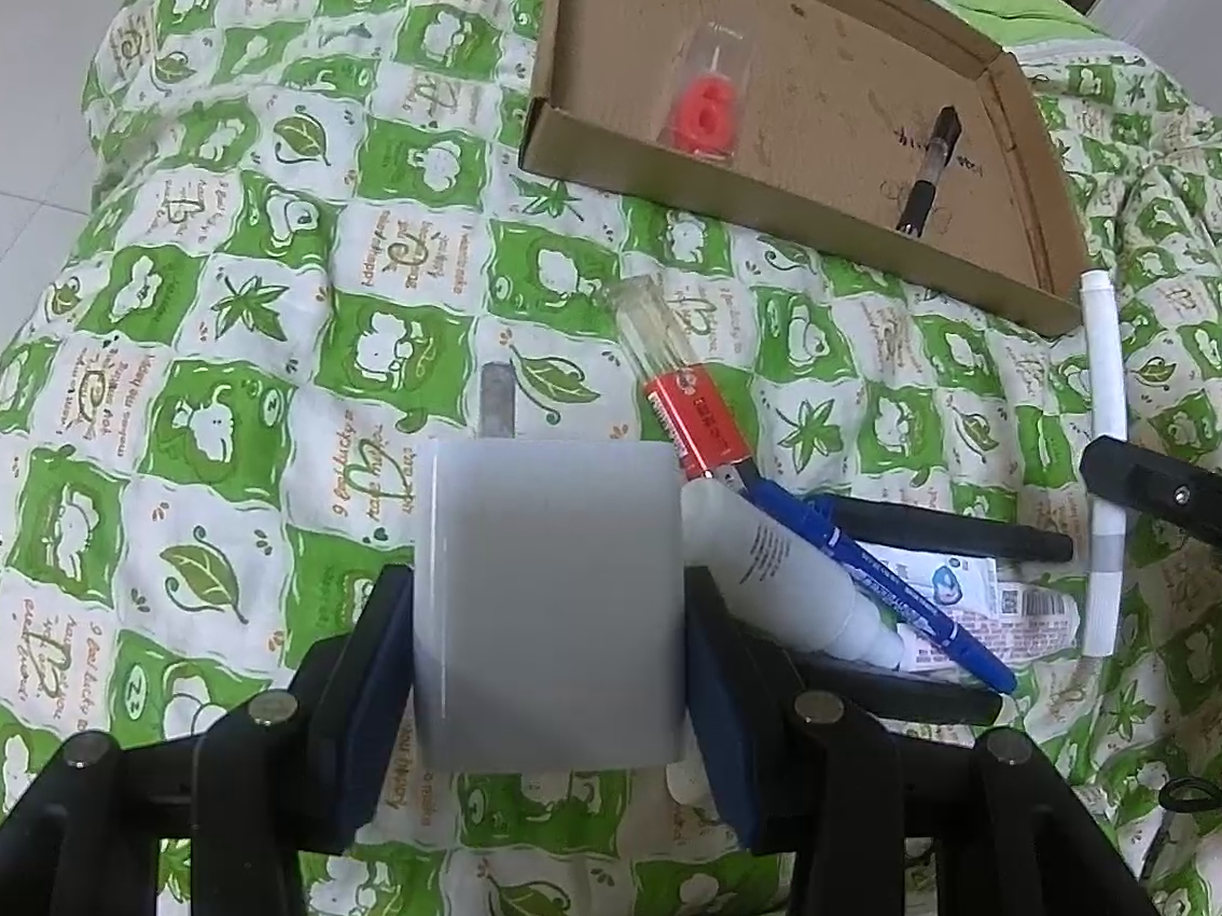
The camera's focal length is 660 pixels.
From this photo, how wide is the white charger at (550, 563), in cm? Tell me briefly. The breadth of the white charger at (550, 563) is about 4.3cm.
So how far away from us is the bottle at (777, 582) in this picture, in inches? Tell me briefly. From the lens, the bottle at (777, 582) is about 6.3in away.
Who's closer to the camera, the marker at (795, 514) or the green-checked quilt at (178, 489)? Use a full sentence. Of the two, the marker at (795, 514) and the green-checked quilt at (178, 489), the one nearest the camera is the green-checked quilt.
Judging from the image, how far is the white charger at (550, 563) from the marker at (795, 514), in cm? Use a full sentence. Going straight from the white charger at (550, 563) to the marker at (795, 514) covers 11.0cm.
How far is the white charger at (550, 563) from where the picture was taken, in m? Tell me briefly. The depth of the white charger at (550, 563) is 0.101m.
